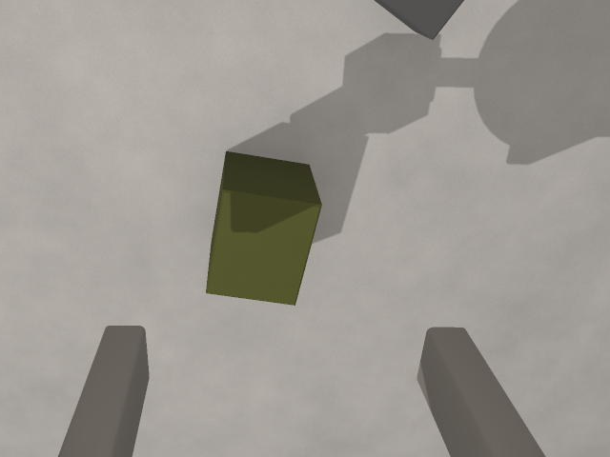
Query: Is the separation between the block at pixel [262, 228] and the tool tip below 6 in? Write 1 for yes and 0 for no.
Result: 1
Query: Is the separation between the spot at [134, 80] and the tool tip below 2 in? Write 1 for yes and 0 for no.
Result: 0
